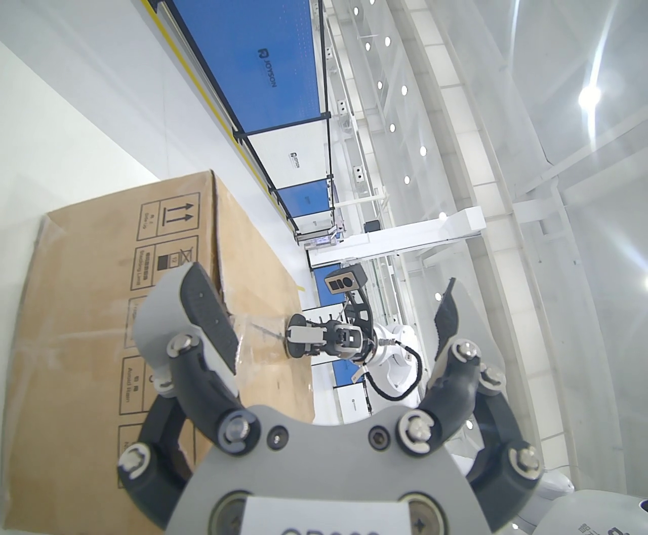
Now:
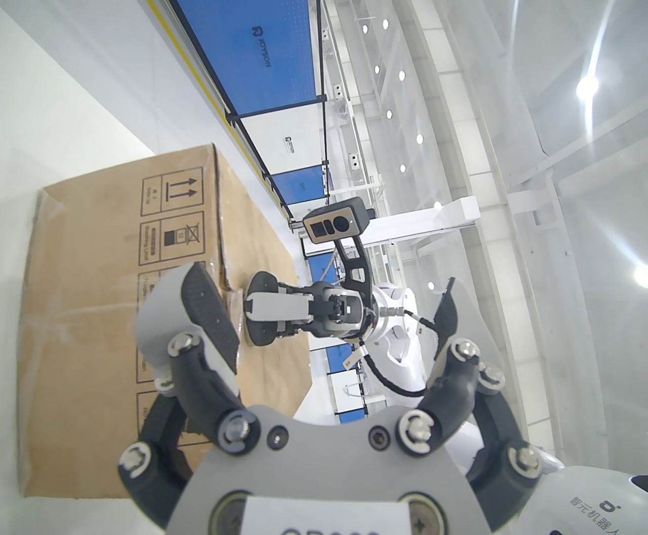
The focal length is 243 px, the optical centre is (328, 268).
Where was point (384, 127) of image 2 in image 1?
[387, 141]
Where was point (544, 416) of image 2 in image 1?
[558, 430]
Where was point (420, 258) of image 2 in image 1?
[426, 268]
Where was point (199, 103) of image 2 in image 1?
[208, 122]
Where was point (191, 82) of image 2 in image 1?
[200, 103]
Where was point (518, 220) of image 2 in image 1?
[525, 230]
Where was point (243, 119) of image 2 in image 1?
[250, 137]
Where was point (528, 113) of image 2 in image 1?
[531, 123]
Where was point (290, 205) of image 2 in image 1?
[296, 218]
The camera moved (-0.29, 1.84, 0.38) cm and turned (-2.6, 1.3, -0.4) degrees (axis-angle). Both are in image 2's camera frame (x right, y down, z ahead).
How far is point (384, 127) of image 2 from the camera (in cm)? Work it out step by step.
In image 1: (387, 141)
Lens distortion: small
Corrected for the turn = (387, 141) rotated by (2.6, -1.3, 0.4) degrees = (384, 128)
Shift in y = 128 - 127 = 1 px, too small to triangulate
Depth by eye ≈ 706.8 cm
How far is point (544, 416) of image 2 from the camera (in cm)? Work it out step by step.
In image 1: (558, 430)
Lens distortion: too large to triangulate
Depth by eye ≈ 471.1 cm
